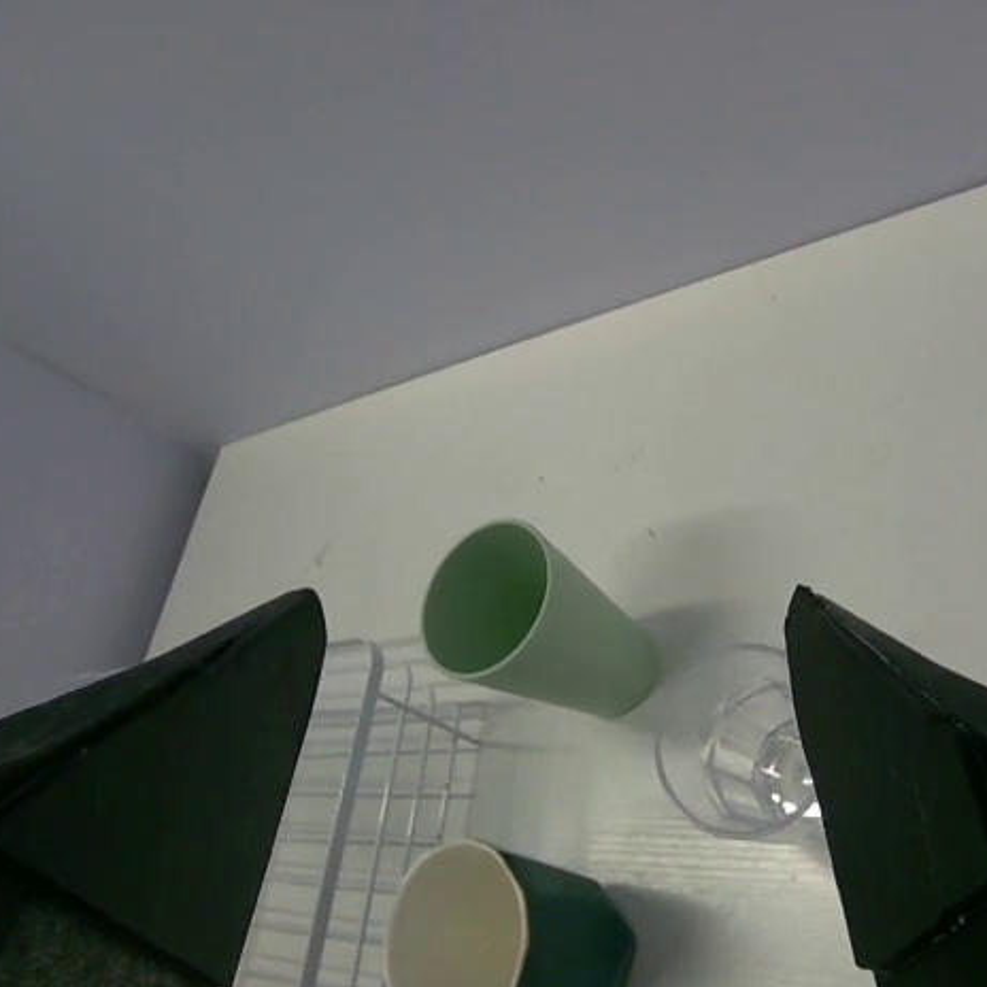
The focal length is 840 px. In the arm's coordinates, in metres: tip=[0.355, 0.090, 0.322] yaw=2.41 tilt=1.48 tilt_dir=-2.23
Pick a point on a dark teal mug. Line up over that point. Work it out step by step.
Dark teal mug: at (500, 934)
Spot straight below the gripper: (977, 870)
Error right in the picture: about -0.190 m
Error up in the picture: about -0.024 m
Picture right, in the arm's axes = (cos(yaw), sin(yaw)) = (cos(2.41), sin(2.41)) = (-0.744, 0.668)
Picture up, in the arm's axes = (-sin(yaw), cos(yaw)) = (-0.668, -0.744)
Move = error right * picture right + error up * picture up = -0.190 * (-0.744, 0.668) + (-0.024) * (-0.668, -0.744) = (0.157, -0.109) m
Target = tip + move = (0.355, 0.090) + (0.157, -0.109) = (0.512, -0.019) m
Distance to move = sqrt(0.157^2 + (-0.109)^2) = 0.191 m
Lined up before the move (within 0.02 m)? 0.191 >= 0.02, so no
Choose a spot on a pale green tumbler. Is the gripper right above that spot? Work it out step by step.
Pale green tumbler: at (494, 617)
Spot straight below the gripper: (977, 870)
Error right in the picture: about -0.212 m
Error up in the picture: about 0.144 m
Picture right, in the arm's axes = (cos(yaw), sin(yaw)) = (cos(2.41), sin(2.41)) = (-0.744, 0.668)
Picture up, in the arm's axes = (-sin(yaw), cos(yaw)) = (-0.668, -0.744)
Move = error right * picture right + error up * picture up = -0.212 * (-0.744, 0.668) + 0.144 * (-0.668, -0.744) = (0.062, -0.249) m
Target = tip + move = (0.355, 0.090) + (0.062, -0.249) = (0.417, -0.159) m
Distance to move = sqrt(0.062^2 + (-0.249)^2) = 0.257 m
Lined up (within 0.02 m)? 0.257 >= 0.02, so no
